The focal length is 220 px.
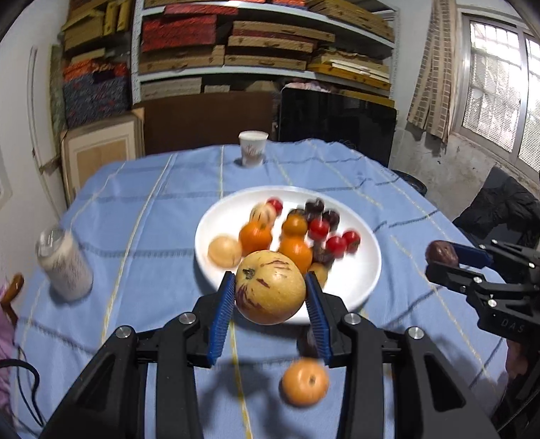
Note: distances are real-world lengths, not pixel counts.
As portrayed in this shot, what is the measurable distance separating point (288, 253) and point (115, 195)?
0.41m

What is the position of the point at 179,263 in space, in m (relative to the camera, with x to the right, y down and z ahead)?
(-0.126, 0.062, 0.281)

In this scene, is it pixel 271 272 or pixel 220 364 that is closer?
pixel 271 272

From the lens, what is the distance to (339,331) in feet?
0.22

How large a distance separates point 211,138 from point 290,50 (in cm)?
80.2

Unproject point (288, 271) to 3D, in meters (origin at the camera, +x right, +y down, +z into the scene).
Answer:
(0.009, 0.026, 0.106)

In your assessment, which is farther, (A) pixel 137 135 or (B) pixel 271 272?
(A) pixel 137 135

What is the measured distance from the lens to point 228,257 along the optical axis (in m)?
0.26

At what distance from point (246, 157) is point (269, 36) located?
3.580ft

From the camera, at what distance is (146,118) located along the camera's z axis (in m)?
1.08

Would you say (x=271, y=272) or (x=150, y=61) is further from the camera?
(x=150, y=61)

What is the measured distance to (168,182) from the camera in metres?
0.47

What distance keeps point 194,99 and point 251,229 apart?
3.998ft

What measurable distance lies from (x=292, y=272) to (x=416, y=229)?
409mm

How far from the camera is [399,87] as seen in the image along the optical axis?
1372mm

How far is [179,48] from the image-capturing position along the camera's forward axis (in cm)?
90.5

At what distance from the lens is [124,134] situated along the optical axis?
3.394 ft

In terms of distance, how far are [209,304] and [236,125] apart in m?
1.37

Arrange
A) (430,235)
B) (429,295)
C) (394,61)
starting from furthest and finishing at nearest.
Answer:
1. (394,61)
2. (430,235)
3. (429,295)

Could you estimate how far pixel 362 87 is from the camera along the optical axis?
1336 millimetres

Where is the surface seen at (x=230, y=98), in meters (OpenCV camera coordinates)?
(-0.246, -0.752, 1.194)

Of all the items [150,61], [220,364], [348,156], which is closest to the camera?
[220,364]

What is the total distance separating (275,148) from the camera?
68.7 centimetres
